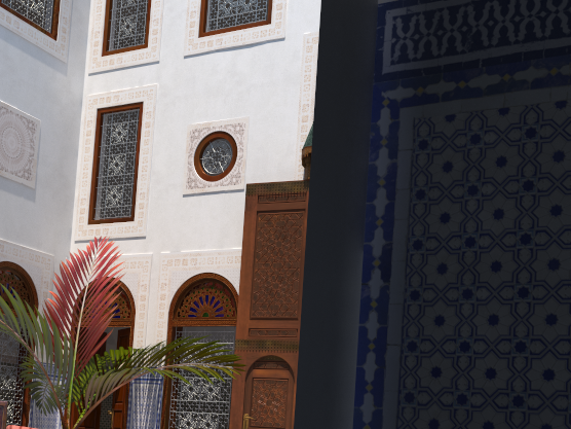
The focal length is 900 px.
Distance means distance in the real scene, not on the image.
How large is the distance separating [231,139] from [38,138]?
1561 mm

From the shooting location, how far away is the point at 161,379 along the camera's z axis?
22.0ft

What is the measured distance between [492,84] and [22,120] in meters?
6.49

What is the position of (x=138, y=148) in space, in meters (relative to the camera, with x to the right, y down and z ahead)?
(-1.18, -0.51, 7.37)

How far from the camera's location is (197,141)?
7095mm

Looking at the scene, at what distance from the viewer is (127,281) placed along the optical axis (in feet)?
23.3

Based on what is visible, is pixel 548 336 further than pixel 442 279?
No

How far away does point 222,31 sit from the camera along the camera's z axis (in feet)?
23.8

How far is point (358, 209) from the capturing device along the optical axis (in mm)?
1059

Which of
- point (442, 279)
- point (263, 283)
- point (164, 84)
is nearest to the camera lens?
point (442, 279)

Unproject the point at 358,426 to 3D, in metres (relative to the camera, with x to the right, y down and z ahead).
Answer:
(0.08, 0.24, 1.01)

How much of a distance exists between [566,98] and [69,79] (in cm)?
703

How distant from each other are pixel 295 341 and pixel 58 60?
3135mm

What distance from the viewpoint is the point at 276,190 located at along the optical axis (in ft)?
21.5

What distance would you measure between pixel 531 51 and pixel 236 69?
6162 mm

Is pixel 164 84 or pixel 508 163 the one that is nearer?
pixel 508 163

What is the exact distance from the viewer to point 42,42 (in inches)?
291

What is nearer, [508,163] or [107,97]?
[508,163]

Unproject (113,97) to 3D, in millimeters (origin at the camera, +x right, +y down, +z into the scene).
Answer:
(-1407, -935, 7612)

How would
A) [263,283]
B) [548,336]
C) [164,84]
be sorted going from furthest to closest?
1. [164,84]
2. [263,283]
3. [548,336]

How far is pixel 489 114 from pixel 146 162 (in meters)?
6.40

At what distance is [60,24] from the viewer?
7.60 meters

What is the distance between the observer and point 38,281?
23.2 ft
